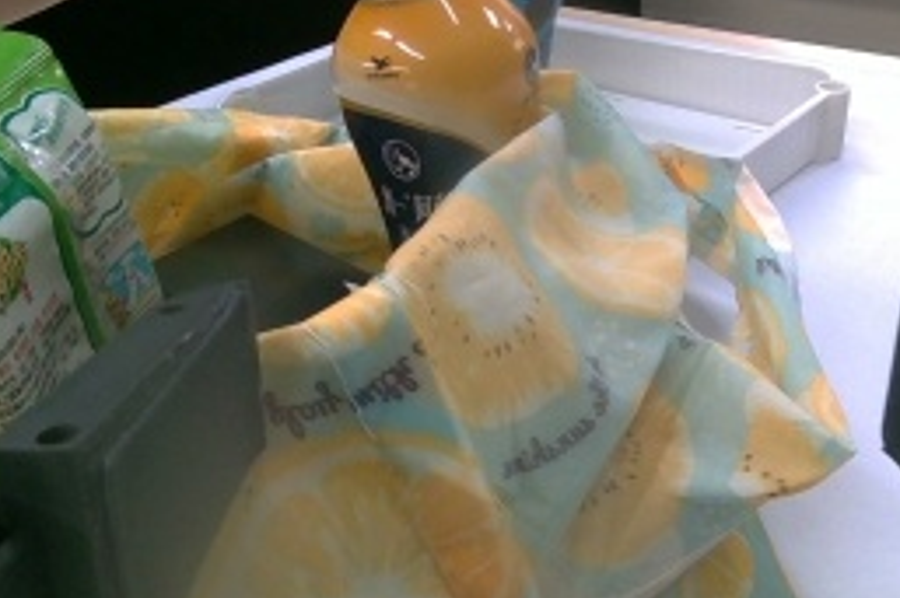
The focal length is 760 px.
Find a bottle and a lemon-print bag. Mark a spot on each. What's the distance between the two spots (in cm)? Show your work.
Bottle: at (435, 47), depth ≈ 20.0 cm
Lemon-print bag: at (492, 533), depth ≈ 12.7 cm
Difference in the image plane ≈ 10.4 cm
Depth difference = 20.0 − 12.7 = 7.3 cm
Distance = √(difference in the image plane² + depth difference²) = √(10.4² + 7.3²) = 12.7 cm
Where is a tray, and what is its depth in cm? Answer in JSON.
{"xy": [709, 99], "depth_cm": 44.2}
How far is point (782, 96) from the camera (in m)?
0.408
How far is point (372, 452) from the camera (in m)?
0.122
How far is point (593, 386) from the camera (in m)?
0.145
